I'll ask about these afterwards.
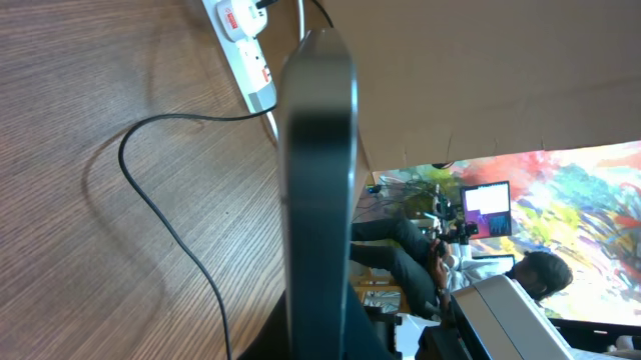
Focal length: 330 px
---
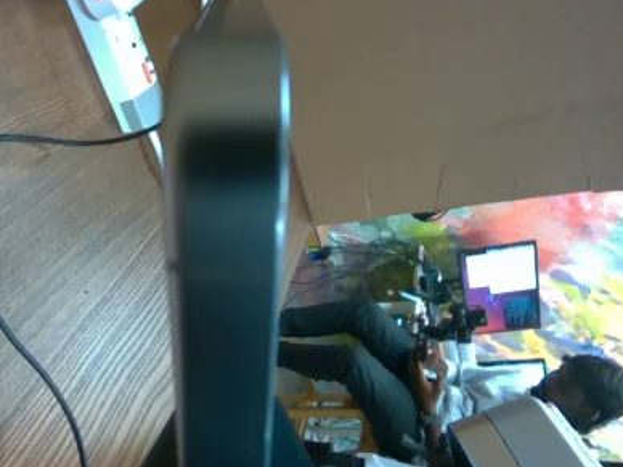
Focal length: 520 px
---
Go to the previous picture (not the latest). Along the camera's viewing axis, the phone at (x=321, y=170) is 4.7 cm out.
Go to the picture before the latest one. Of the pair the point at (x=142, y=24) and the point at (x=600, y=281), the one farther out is the point at (x=600, y=281).
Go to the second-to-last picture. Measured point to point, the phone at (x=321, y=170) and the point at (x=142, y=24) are 36.9 cm apart.
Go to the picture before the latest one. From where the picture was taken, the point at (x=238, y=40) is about 42.2 cm away.
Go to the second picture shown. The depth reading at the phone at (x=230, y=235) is 4.7 cm.
